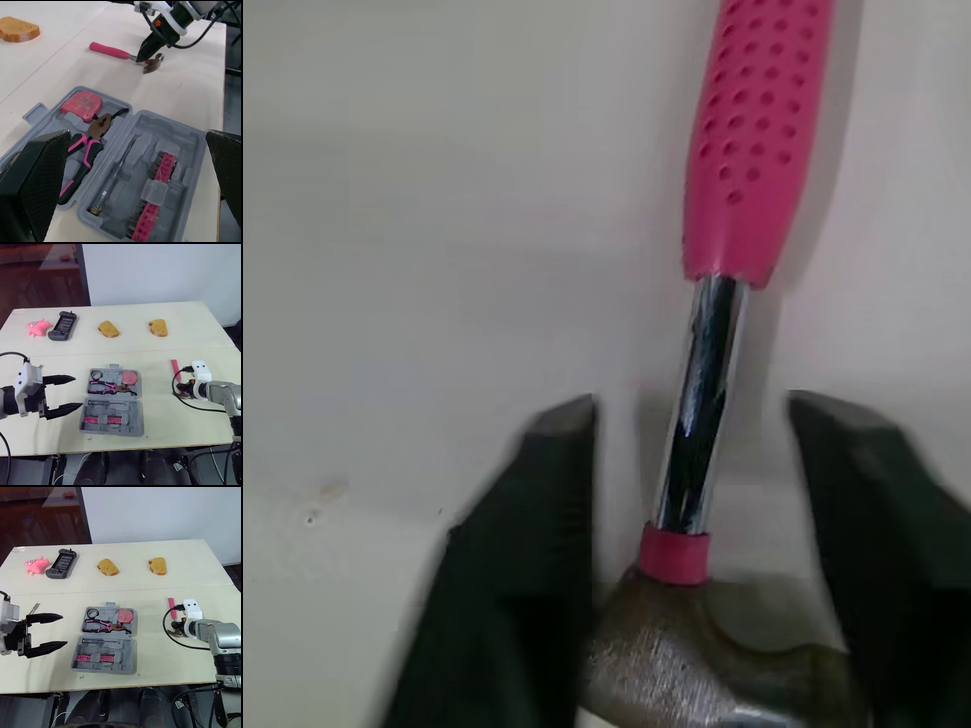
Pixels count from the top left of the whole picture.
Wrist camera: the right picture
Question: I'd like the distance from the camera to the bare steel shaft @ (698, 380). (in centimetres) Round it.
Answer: The bare steel shaft @ (698, 380) sits about 10 centimetres away.

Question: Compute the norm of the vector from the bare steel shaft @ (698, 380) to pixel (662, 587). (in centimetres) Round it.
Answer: Around 4 centimetres.

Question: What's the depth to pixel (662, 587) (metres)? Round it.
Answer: 0.10 metres or so.

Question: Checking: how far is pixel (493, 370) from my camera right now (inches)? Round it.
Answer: Estimated at 5 inches.

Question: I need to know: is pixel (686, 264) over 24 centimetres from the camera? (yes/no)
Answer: no

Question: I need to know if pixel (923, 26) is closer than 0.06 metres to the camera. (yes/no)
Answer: no

